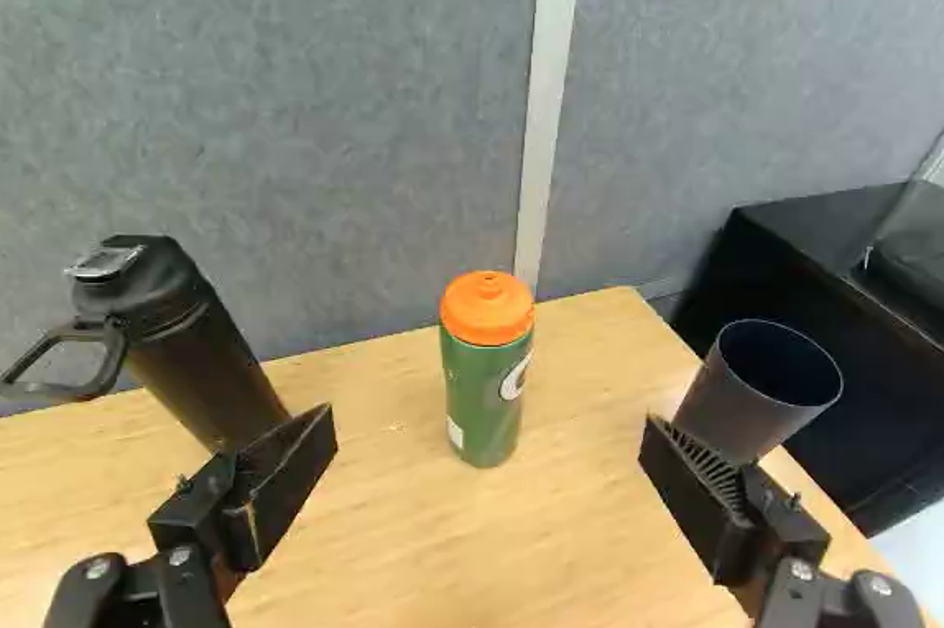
[request] Do you know how wide the orange cap is?
[reply] I'd say 68 millimeters.
[request] Estimate how far the matte black cup lies from the grey fabric partition in the physical scene.
[reply] They're about 481 millimeters apart.
